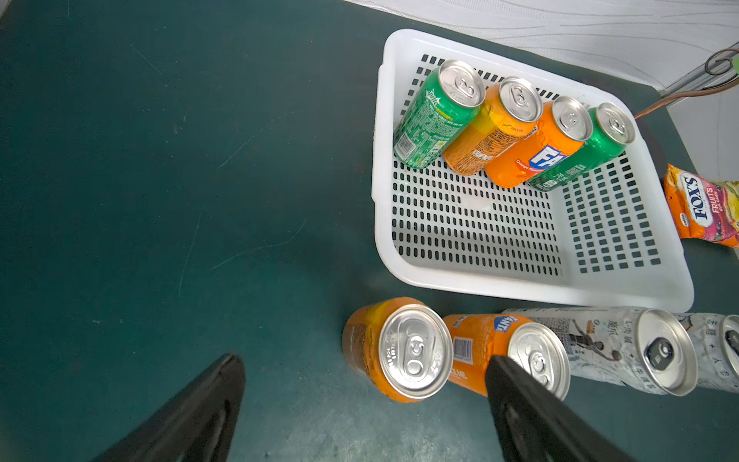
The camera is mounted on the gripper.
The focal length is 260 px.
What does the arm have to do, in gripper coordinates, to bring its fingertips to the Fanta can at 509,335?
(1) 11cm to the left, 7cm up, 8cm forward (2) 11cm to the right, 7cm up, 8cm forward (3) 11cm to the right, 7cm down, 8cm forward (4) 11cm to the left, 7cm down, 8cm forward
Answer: 3
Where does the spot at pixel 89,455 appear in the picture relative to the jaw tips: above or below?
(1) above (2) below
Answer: 2
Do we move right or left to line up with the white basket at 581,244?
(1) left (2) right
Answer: 2
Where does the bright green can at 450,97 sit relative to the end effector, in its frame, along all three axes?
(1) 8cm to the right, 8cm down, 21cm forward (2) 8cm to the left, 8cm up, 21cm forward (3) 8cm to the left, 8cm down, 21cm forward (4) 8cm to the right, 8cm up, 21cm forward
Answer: 4
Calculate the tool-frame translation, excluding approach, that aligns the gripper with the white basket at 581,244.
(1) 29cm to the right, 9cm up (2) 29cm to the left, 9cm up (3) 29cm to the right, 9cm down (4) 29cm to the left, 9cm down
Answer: 3
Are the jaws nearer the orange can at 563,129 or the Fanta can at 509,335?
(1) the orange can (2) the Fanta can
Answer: 2
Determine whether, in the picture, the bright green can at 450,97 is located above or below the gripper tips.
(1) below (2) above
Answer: 2
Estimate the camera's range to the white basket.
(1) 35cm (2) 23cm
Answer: 1
